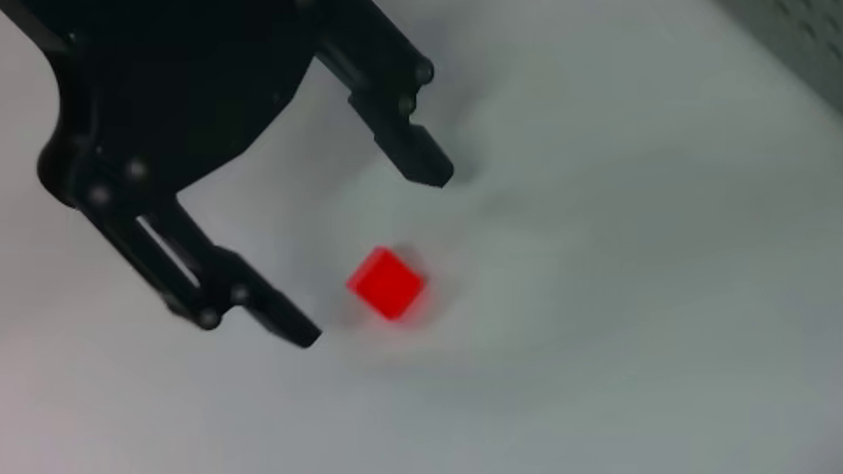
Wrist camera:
Query: will need to grip the red block @ (387, 283), how wide is it
A. 33 mm
B. 102 mm
C. 19 mm
D. 58 mm
Result: C
